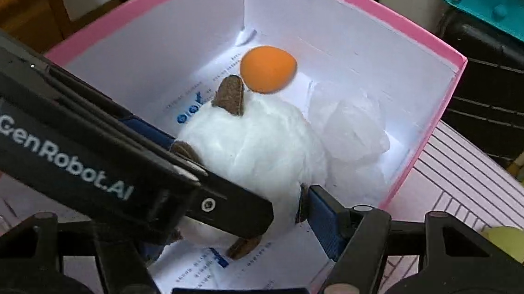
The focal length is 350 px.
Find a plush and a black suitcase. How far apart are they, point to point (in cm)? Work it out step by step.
Plush: at (255, 141), depth: about 13.9 cm
Black suitcase: at (513, 88), depth: about 56.3 cm
Gap across the image: about 57.9 cm
Depth gap = 56.3 - 13.9 = 42.4 cm
Total distance = sqrt(gap across the image^2 + depth gap^2) = sqrt(57.9^2 + 42.4^2) = 71.8 cm
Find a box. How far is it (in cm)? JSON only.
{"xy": [160, 55], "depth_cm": 26.8}
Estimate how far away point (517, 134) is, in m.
0.62
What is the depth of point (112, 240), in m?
0.08
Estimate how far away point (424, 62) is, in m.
0.20
